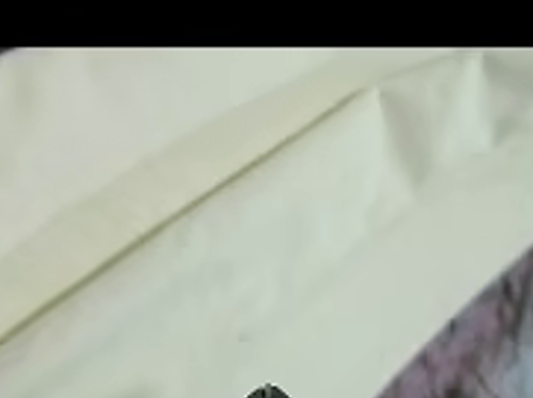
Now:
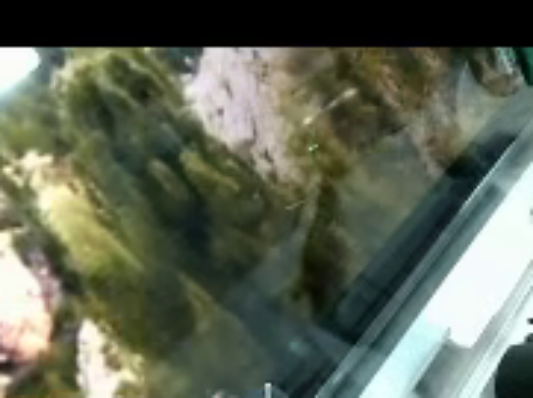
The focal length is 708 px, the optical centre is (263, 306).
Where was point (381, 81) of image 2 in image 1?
out of view
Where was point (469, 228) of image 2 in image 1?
out of view
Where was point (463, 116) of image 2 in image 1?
out of view
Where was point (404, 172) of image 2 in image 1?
out of view
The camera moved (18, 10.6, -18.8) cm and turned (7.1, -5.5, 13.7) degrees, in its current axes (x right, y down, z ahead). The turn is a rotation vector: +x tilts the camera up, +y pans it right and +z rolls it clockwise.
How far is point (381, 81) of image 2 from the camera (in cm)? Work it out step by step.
Same point in image 1: out of view, so can't triangulate
Estimated depth ≈ 67.2 cm
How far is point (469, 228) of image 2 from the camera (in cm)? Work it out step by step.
Same point in image 1: out of view, so can't triangulate
Estimated depth ≈ 74.9 cm
